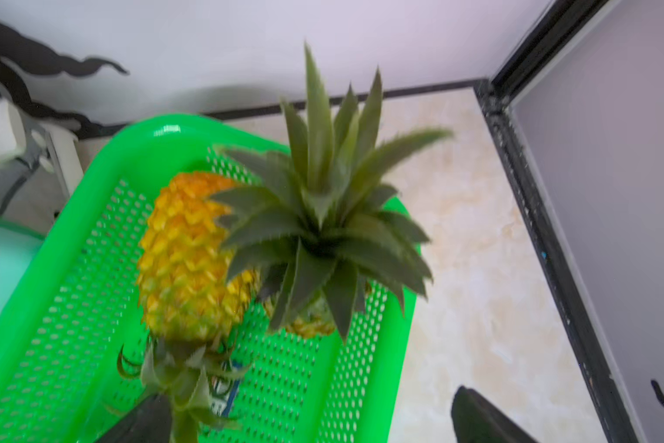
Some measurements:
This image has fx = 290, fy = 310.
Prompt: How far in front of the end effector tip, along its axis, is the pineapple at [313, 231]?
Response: The pineapple at [313, 231] is 5.6 centimeters ahead.

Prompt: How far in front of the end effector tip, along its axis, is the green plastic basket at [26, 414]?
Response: The green plastic basket at [26, 414] is 7.3 centimeters ahead.

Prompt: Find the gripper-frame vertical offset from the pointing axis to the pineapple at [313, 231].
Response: The up/down offset of the pineapple at [313, 231] from the tool axis, in the tool frame, is 3.4 centimeters up.

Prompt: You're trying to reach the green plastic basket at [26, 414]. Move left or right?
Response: The answer is left.

